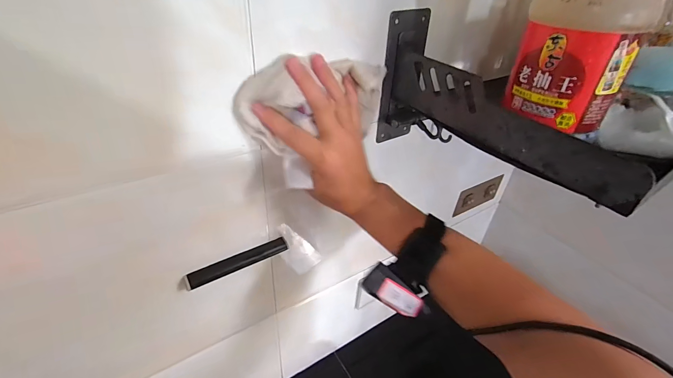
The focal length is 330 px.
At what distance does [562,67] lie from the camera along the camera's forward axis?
25.9 cm

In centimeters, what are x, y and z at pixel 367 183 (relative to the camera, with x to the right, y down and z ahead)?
(3.4, -0.6, 35.4)

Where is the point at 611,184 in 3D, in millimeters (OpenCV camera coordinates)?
(196, -3, 234)

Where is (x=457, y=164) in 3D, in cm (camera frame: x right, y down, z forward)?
(22.7, -4.5, 61.5)

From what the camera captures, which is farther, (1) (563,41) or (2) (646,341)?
(2) (646,341)

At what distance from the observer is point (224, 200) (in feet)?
1.181

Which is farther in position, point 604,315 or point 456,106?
point 604,315

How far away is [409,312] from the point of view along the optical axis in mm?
321

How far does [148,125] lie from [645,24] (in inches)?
15.31

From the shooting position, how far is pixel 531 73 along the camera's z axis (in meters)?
0.275

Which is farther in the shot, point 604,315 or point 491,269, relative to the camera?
point 604,315

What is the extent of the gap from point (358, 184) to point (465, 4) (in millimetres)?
261

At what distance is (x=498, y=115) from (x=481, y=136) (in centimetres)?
2.8

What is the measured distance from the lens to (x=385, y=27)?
1.163ft

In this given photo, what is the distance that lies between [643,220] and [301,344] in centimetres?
69.4

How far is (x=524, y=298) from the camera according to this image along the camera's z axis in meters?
0.284

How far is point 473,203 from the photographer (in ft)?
2.284

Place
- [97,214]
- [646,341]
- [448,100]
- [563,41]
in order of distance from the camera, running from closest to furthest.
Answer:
1. [563,41]
2. [97,214]
3. [448,100]
4. [646,341]

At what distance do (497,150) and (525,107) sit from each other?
0.138 ft

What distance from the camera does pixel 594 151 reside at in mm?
240

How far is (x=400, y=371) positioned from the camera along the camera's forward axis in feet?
2.094

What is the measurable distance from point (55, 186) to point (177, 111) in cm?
11.2

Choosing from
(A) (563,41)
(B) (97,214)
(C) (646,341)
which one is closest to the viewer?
(A) (563,41)
